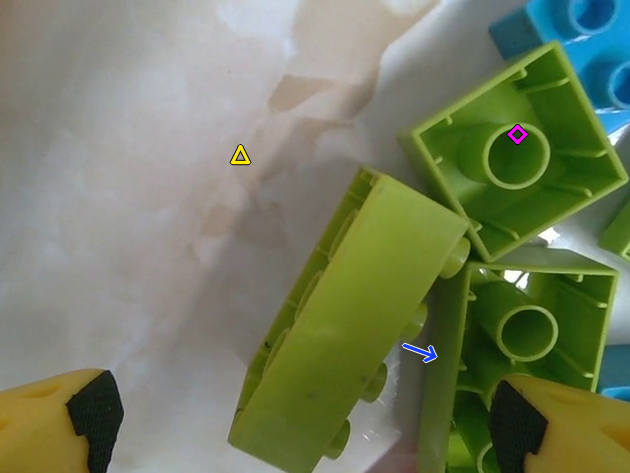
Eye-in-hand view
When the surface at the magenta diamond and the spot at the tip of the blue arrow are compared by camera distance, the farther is the spot at the tip of the blue arrow.
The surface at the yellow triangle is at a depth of 4.4 in.
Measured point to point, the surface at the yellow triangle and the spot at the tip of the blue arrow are 2.8 in apart.
